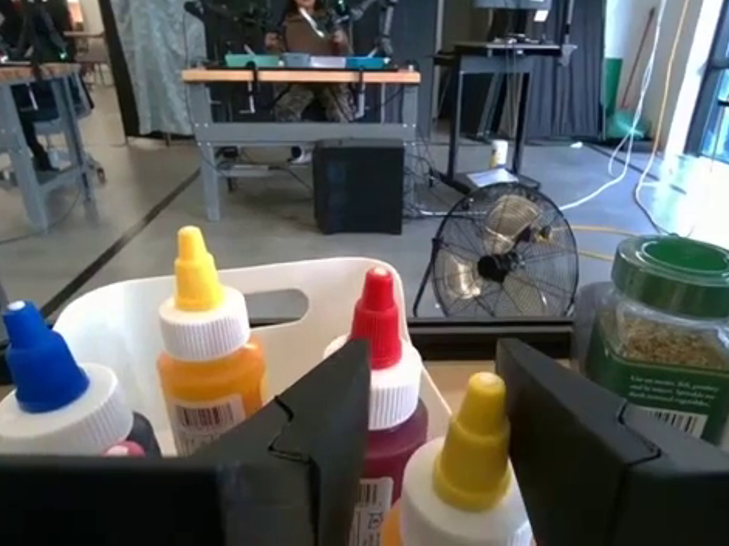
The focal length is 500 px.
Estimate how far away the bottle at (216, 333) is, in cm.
15.1
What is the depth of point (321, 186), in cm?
266.4
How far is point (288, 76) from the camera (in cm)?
260.5
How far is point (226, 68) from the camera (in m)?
2.58
